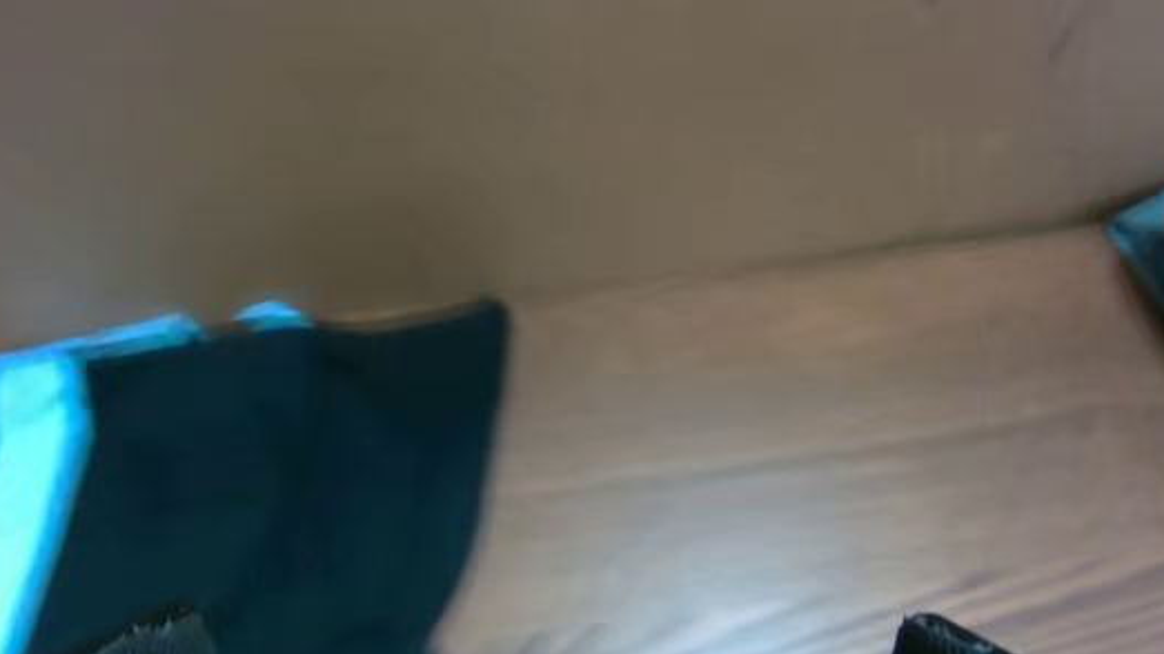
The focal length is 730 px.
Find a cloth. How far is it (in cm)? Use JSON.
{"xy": [279, 494], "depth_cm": 44.7}
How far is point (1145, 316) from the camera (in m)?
0.518
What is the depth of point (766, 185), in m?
0.479
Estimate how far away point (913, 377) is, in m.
0.500
